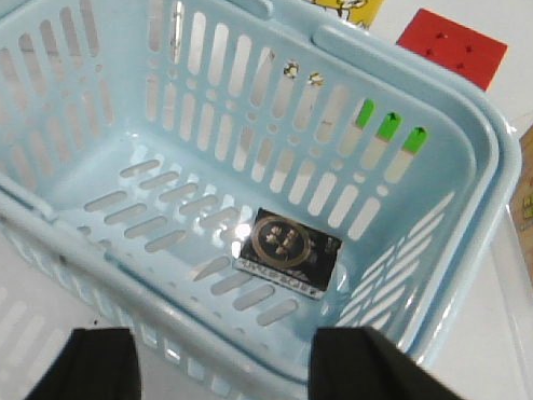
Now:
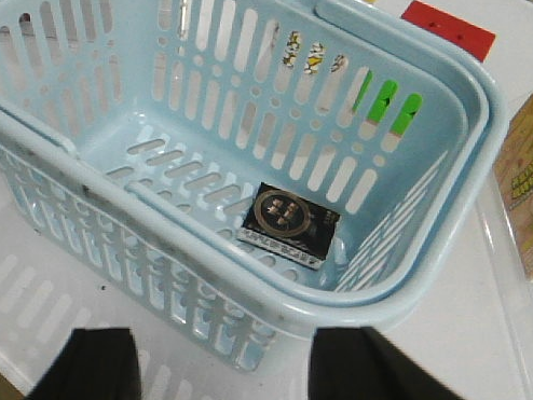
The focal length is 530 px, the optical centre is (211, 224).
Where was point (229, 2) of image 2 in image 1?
[221, 28]
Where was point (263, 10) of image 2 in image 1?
[257, 37]
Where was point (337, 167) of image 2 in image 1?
[338, 194]
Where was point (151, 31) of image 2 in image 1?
[142, 52]
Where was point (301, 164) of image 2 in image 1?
[301, 189]
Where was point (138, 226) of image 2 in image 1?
[119, 297]
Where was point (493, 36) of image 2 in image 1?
[505, 46]
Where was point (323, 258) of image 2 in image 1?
[324, 288]
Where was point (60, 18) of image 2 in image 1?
[44, 48]
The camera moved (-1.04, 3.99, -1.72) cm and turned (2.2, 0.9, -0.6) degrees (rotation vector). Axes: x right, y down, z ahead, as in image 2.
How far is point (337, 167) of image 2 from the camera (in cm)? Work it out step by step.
Match in image 1: (338, 194)
Lens distortion: small
With the camera's turn undone = (338, 194) rotated by (-2.2, -0.9, 0.6) degrees = (329, 216)
Disparity in y = 216 - 167 = 49 px
Pixels from centre = 216 - 224 = -8 px
Depth = (focal length * move down - pixels from centre * move ahead) / disparity = (530 * 3.99 - (-8) * (-1.72)) / 49 = (2114.7 - 13.76) / 49 = 2100.94 / 49 = 42.9 cm
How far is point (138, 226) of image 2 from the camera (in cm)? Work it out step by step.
Match in image 1: (119, 297)
Lens distortion: small
With the camera's turn undone = (119, 297) rotated by (-2.2, -0.9, 0.6) degrees = (109, 317)
Disparity in y = 317 - 226 = 91 px
Pixels from centre = 317 - 224 = 93 px
Depth = (focal length * move down - pixels from centre * move ahead) / disparity = (530 * 3.99 - 93 * (-1.72)) / 91 = (2114.7 - (-159.96)) / 91 = 2274.66 / 91 = 25.0 cm
